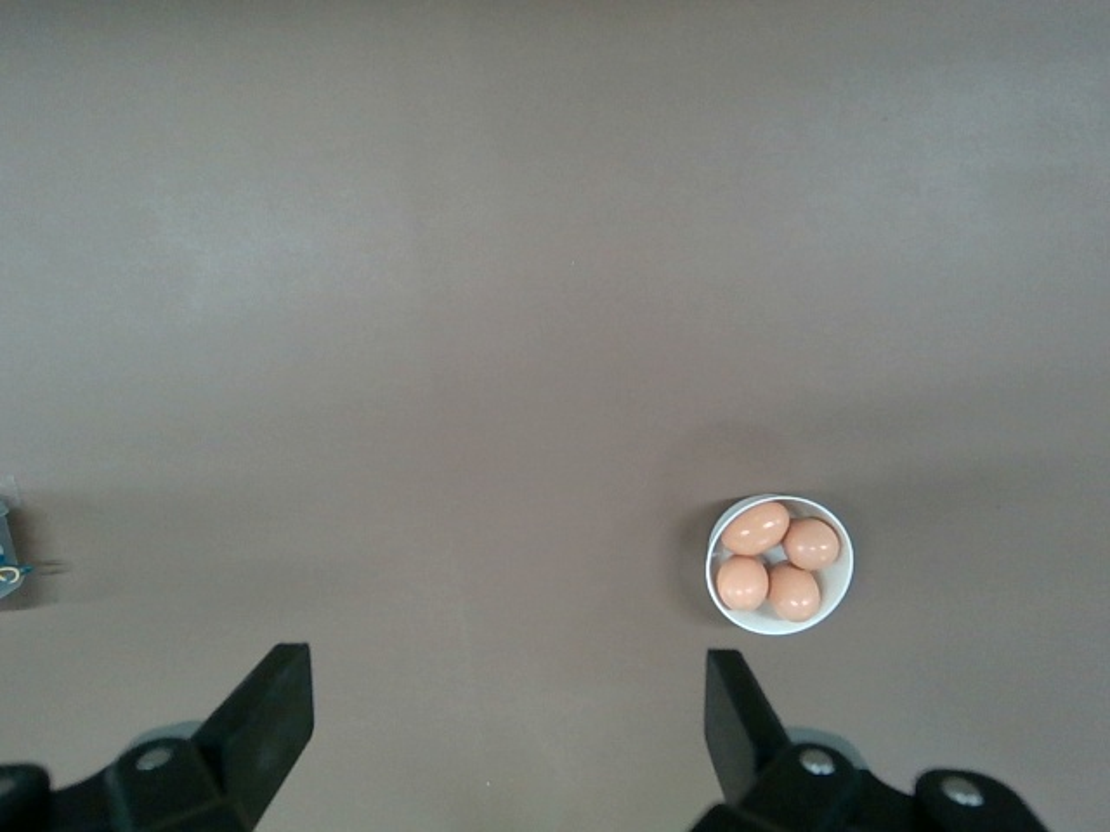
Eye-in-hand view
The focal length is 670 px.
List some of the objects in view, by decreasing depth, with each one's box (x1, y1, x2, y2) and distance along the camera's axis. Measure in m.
white bowl: [706, 494, 853, 634], 0.549 m
brown egg: [720, 501, 789, 556], 0.540 m
brown egg: [782, 518, 839, 570], 0.537 m
brown egg: [716, 556, 768, 610], 0.537 m
brown egg: [768, 562, 820, 622], 0.512 m

